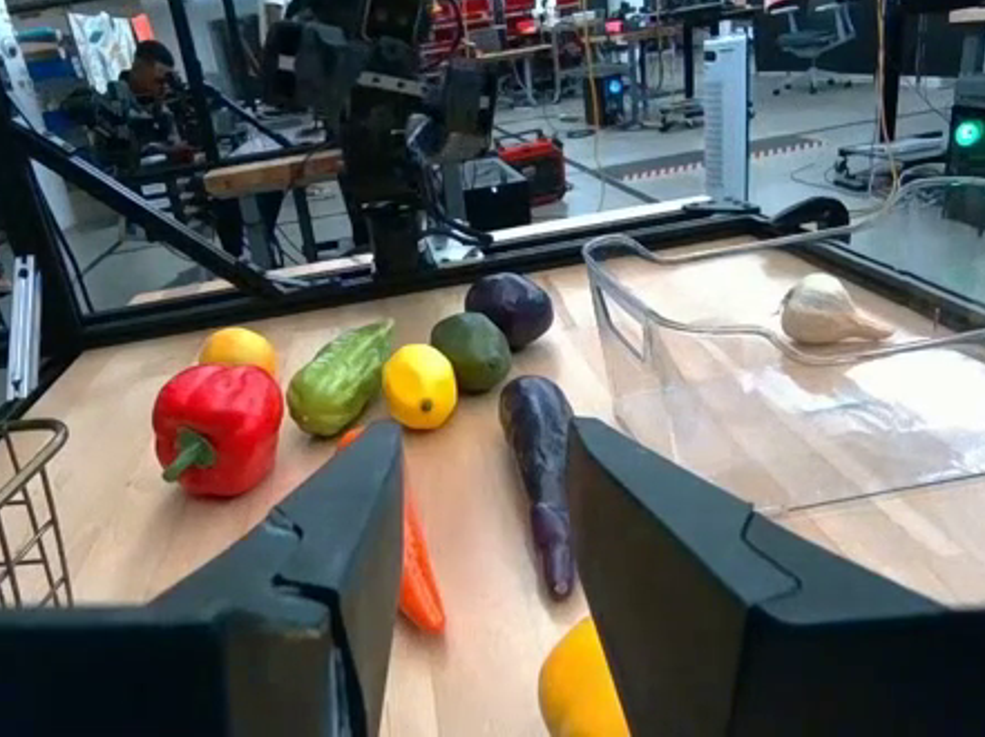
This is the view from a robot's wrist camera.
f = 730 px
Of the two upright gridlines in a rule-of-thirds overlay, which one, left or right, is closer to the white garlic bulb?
right
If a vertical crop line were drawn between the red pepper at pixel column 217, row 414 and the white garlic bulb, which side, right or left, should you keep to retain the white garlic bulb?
right
